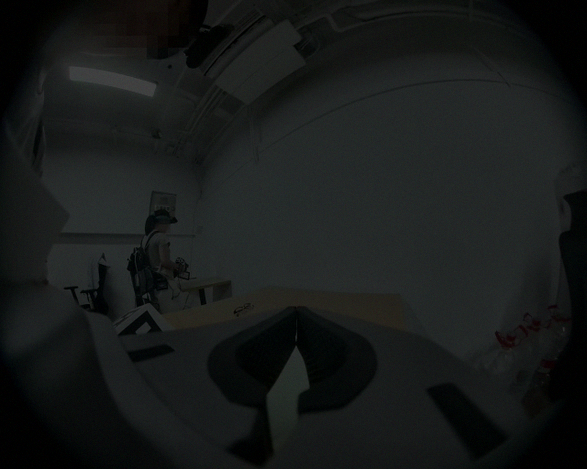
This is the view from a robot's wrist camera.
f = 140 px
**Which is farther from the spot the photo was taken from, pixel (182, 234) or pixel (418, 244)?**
pixel (182, 234)

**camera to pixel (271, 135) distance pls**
1344mm

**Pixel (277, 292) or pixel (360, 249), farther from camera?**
pixel (277, 292)

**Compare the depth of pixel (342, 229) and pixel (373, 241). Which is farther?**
pixel (342, 229)

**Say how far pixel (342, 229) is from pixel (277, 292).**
656mm

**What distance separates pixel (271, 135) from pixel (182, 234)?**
2220mm

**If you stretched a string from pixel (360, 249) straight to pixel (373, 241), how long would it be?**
93mm

